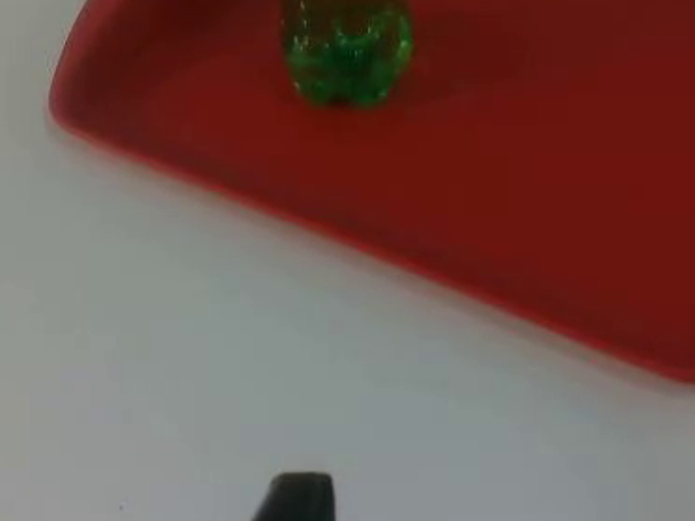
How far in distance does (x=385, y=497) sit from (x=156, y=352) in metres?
0.115

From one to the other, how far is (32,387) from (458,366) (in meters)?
0.171

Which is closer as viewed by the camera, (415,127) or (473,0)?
(415,127)

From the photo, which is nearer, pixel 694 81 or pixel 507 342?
pixel 507 342

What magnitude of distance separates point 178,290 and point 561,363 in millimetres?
164

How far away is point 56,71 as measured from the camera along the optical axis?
0.554 metres

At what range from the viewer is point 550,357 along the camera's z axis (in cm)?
46.2

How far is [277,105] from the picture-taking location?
1.827ft

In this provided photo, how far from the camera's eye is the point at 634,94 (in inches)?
21.70

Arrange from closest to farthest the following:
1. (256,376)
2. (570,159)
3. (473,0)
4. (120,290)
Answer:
(256,376) → (120,290) → (570,159) → (473,0)

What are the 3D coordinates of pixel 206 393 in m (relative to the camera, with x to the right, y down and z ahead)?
(-0.056, 0.053, 0.460)

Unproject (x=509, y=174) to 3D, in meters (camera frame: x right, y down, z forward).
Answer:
(0.074, -0.039, 0.522)

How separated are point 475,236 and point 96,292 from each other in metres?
0.166

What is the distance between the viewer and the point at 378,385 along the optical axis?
45.8 cm

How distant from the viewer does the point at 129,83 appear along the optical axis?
570mm

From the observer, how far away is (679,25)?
581 millimetres

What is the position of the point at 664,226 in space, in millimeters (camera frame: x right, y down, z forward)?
(138, -15, 499)

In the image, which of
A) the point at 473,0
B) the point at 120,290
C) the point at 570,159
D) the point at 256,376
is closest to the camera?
the point at 256,376

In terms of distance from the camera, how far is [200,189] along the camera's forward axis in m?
0.525

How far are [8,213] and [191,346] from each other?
118mm

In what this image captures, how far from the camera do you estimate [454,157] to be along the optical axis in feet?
1.740

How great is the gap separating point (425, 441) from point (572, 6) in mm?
267
